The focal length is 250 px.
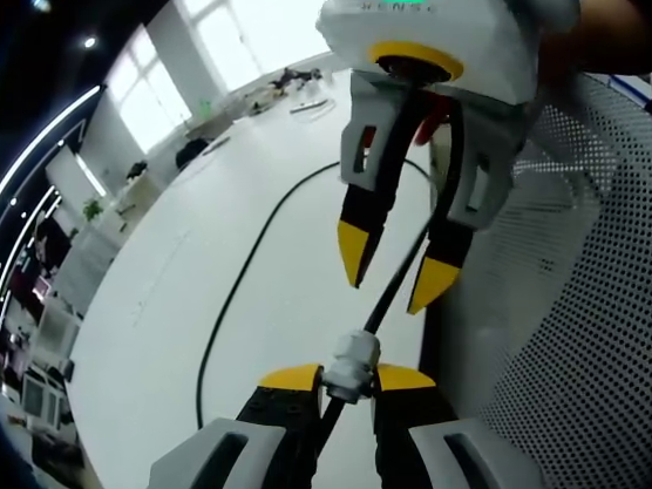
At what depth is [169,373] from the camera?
0.980 ft

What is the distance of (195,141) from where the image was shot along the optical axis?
53.14 inches

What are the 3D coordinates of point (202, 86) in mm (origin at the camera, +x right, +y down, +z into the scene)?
(-1429, -1783, 2129)

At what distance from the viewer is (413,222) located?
0.318 meters

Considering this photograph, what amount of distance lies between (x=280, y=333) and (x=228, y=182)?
0.539m

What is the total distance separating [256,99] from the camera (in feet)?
4.141

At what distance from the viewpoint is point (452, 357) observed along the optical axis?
19.4 centimetres

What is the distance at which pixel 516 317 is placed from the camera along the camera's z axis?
0.602ft

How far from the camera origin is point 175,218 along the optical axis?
0.684m

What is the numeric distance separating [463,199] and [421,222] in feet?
0.748

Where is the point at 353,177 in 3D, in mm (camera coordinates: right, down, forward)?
(13, -33, 120)

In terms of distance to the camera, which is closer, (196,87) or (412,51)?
(412,51)

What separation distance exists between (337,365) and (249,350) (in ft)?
0.749

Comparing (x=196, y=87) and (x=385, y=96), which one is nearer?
(x=385, y=96)

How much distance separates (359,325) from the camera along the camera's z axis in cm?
25.2

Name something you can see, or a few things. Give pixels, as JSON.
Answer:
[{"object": "cable gland", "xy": [350, 362]}]

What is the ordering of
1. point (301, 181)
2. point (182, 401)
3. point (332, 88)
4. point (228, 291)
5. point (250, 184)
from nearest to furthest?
point (182, 401), point (228, 291), point (301, 181), point (250, 184), point (332, 88)

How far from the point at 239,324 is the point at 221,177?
0.578 m
